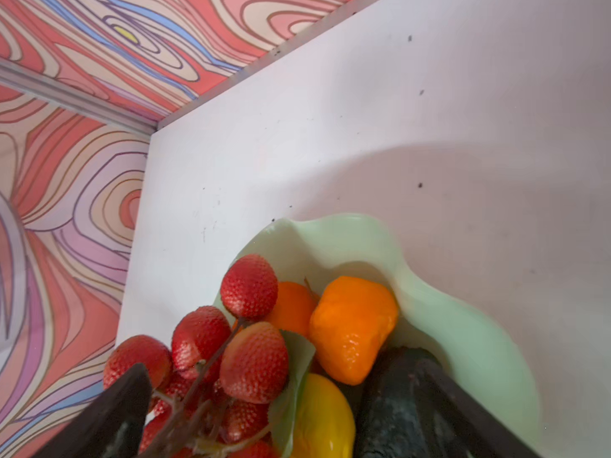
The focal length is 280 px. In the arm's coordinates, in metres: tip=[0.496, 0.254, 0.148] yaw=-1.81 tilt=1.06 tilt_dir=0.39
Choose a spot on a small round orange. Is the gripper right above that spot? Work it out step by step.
Small round orange: pixel (353, 319)
Where the gripper would land: (394, 352)
Gap right in the picture ~ -0.014 m
Gap up in the picture ~ 0.015 m
Picture right, in the arm's axes = (cos(yaw), sin(yaw)) = (cos(-1.81), sin(-1.81)) = (-0.237, -0.972)
Picture up, in the arm's axes = (-sin(yaw), cos(yaw)) = (0.972, -0.237)
Move = gap right * picture right + gap up * picture up = -0.014 * (-0.237, -0.972) + 0.015 * (0.972, -0.237) = (0.018, 0.010) m
New position = tip + move = (0.496, 0.254) + (0.018, 0.010) = (0.514, 0.264) m
Distance to move = sqrt(0.018**2 + 0.010**2) = 0.021 m
Lined up (within 0.02 m)? 0.021 >= 0.02, so no
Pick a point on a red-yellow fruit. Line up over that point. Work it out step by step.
Red-yellow fruit: pixel (241, 382)
Where the gripper would land: (394, 352)
Gap right in the picture ~ -0.047 m
Gap up in the picture ~ -0.011 m
Picture right, in the arm's axes = (cos(yaw), sin(yaw)) = (cos(-1.81), sin(-1.81)) = (-0.237, -0.972)
Picture up, in the arm's axes = (-sin(yaw), cos(yaw)) = (0.972, -0.237)
Move = gap right * picture right + gap up * picture up = -0.047 * (-0.237, -0.972) + (-0.011) * (0.972, -0.237) = (0.000, 0.048) m
New position = tip + move = (0.496, 0.254) + (0.000, 0.048) = (0.496, 0.302) m
Distance to move = sqrt(0.000**2 + 0.048**2) = 0.048 m
Lined up already (within 0.02 m)? 0.048 >= 0.02, so no
